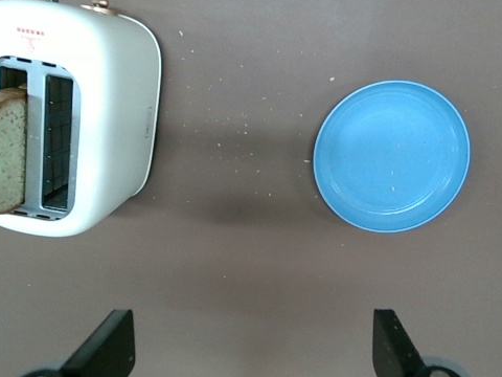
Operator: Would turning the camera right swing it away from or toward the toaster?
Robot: away from
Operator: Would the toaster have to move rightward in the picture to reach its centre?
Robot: yes
